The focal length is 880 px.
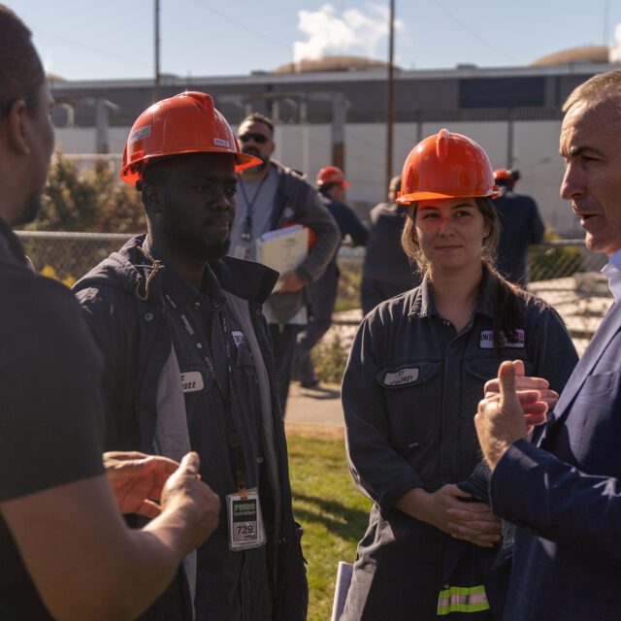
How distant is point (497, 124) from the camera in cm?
4288

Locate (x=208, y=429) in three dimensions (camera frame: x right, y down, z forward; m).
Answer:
(-0.32, 0.38, 2.77)

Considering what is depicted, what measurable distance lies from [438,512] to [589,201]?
44.5 inches

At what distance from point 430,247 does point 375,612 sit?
1.33 meters

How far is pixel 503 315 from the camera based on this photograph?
10.2 ft

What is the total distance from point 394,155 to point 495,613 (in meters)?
43.9

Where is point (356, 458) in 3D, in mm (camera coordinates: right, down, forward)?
(164, 525, 3115)

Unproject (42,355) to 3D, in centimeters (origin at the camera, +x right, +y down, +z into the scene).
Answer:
(-44, 7, 145)

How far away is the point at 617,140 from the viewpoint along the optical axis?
226 cm

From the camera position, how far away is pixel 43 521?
1441 millimetres

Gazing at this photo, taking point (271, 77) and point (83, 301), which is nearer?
point (83, 301)

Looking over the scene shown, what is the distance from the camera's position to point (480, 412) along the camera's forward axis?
2250 millimetres

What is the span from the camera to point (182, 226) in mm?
3092

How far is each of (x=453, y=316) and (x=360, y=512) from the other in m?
3.26

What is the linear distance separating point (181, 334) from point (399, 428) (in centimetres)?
85

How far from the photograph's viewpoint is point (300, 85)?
47.6m

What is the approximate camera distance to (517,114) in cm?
4322

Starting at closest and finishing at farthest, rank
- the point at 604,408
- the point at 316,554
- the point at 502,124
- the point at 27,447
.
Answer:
1. the point at 27,447
2. the point at 604,408
3. the point at 316,554
4. the point at 502,124

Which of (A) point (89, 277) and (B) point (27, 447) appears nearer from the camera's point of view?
(B) point (27, 447)

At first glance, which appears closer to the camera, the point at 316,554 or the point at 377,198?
the point at 316,554

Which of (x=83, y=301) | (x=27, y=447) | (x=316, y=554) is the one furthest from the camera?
(x=316, y=554)

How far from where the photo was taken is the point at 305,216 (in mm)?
6418

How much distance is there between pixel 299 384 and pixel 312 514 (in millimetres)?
4199
